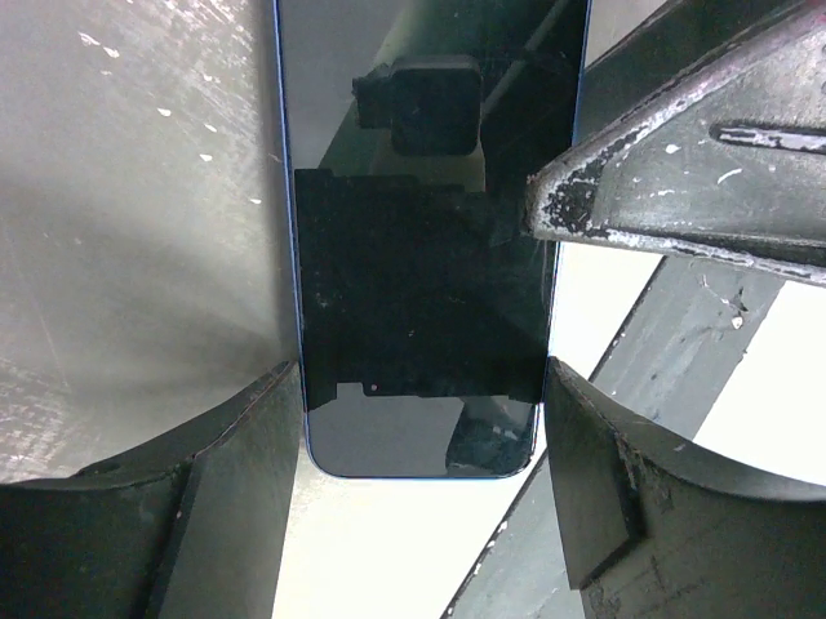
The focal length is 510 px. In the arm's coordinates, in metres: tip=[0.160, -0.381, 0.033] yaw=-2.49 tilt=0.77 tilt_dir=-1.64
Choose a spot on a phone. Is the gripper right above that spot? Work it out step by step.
Phone: pixel (420, 257)
Where the gripper would land: (422, 375)
Error right in the image ≈ -0.004 m
Error up in the image ≈ 0.037 m
Image right, in the arm's axes = (cos(yaw), sin(yaw)) = (cos(-2.49), sin(-2.49)) = (-0.795, -0.606)
Image up, in the arm's axes = (-sin(yaw), cos(yaw)) = (0.606, -0.795)
Move = error right × image right + error up × image up = -0.004 × (-0.795, -0.606) + 0.037 × (0.606, -0.795) = (0.026, -0.027) m
Goal = tip + move = (0.160, -0.381) + (0.026, -0.027) = (0.186, -0.408) m
Distance to move = √(0.026² + (-0.027)²) = 0.037 m
Lined up (within 0.02 m)? 0.037 ≥ 0.02, so no
